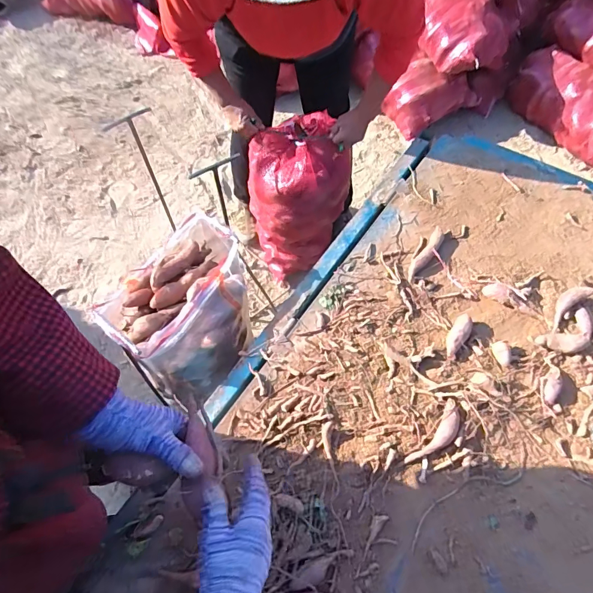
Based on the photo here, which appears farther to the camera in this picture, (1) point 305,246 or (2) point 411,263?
(1) point 305,246

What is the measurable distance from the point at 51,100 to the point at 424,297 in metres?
2.499

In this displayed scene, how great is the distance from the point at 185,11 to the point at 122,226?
44.59 inches

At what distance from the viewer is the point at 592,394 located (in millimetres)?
737

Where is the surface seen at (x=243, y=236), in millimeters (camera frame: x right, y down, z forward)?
(-227, -255, 1693)

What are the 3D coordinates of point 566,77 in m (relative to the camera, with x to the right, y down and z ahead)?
(1.329, -1.076, 1.946)

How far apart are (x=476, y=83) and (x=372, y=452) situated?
7.003 ft

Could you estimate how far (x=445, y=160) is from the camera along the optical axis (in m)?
1.061

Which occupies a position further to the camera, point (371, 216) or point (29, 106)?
point (29, 106)

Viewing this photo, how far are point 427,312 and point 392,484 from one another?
34.1 centimetres

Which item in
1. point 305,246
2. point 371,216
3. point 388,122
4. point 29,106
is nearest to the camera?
point 371,216

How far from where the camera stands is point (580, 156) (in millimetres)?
2014

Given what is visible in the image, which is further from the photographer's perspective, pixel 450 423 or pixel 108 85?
pixel 108 85

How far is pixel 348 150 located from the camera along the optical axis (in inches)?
46.78

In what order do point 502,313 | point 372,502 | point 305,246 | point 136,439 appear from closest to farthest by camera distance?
point 136,439 → point 372,502 → point 502,313 → point 305,246

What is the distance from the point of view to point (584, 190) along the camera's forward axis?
3.290 feet

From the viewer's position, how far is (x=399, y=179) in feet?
3.349

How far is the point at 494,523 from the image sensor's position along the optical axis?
25.55 inches

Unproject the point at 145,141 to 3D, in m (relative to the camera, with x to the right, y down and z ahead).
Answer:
(-0.784, -0.809, 2.061)

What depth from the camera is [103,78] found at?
2.372 m

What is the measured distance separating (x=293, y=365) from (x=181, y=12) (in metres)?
0.788

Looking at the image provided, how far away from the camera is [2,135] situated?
2.153 metres

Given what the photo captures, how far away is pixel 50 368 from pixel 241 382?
428 millimetres
